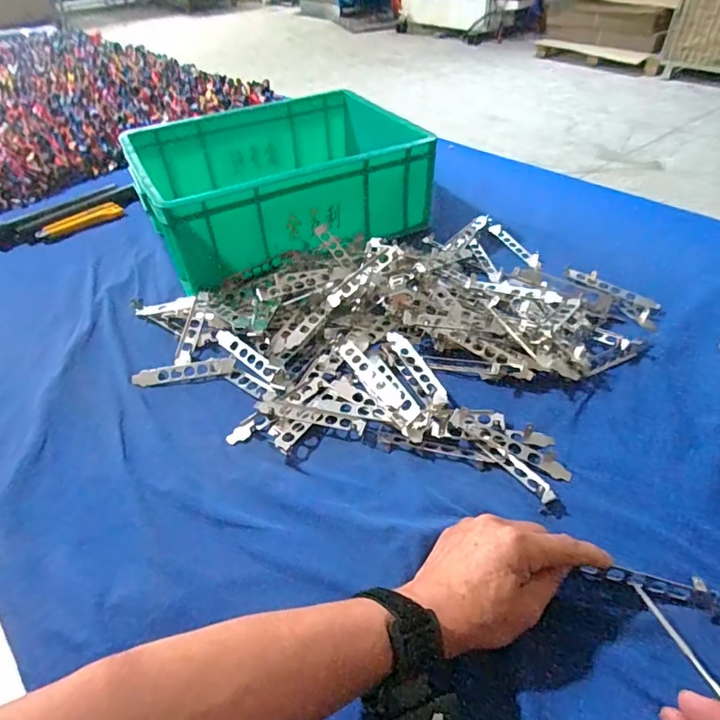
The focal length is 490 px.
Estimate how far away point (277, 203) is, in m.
0.723
